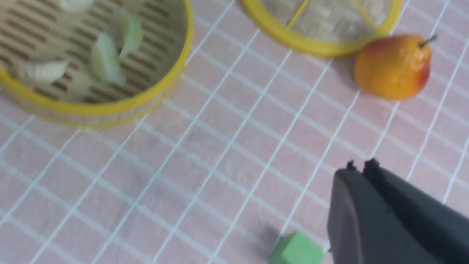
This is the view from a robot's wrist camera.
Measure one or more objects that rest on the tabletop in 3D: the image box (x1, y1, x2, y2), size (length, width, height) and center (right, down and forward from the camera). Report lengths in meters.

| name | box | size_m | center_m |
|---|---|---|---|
| orange pear | [354, 34, 437, 101] | [0.070, 0.051, 0.089] | [0.174, -0.070, 0.537] |

